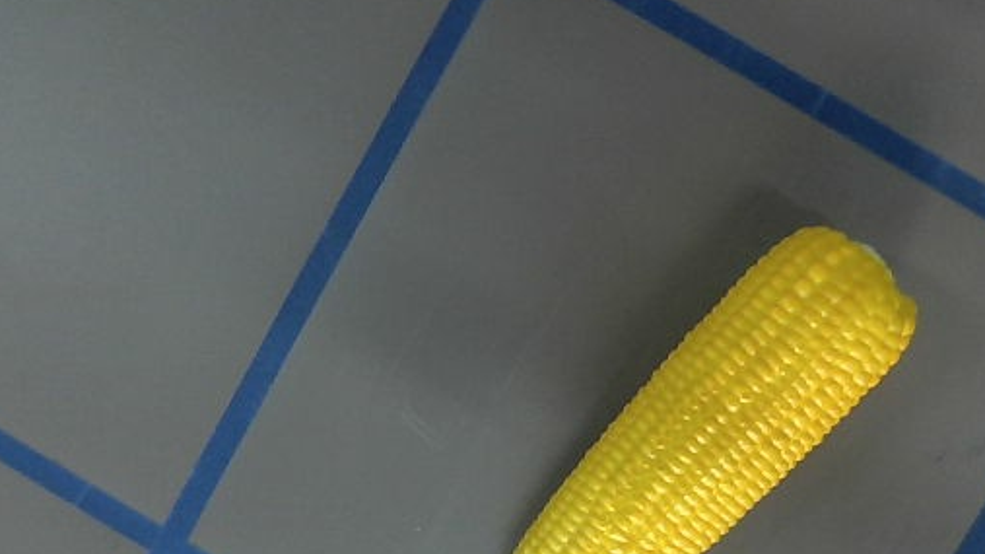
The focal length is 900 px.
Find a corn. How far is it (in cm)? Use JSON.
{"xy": [818, 319], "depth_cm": 25.1}
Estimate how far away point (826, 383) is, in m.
0.255
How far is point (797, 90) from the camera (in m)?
0.293
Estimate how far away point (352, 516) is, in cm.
30.9
